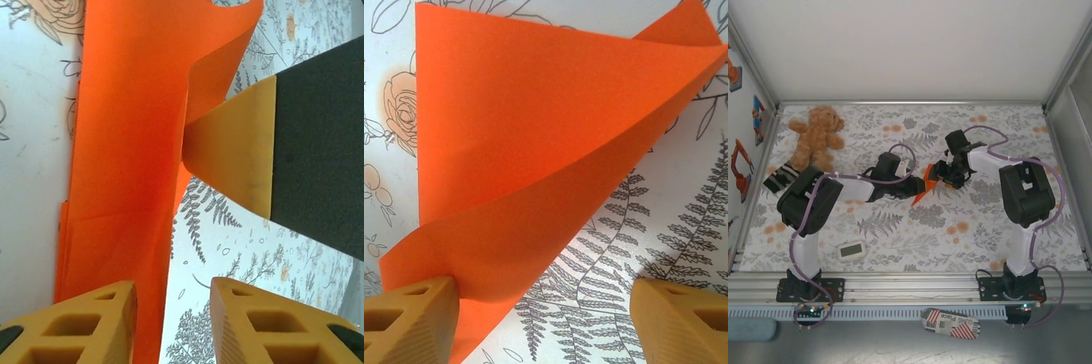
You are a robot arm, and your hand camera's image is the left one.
What is the vertical displacement of the orange sheet seen at (129, 114) from the gripper axis in the gripper frame?
4.7 centimeters up
What is the projected distance from the fingertips to the orange sheet seen at (129, 114) along the approach direction?
roughly 3.9 centimeters
how much do we shift the wrist sideways to center the fingers on the orange sheet seen at (129, 114)
1.6 centimeters left
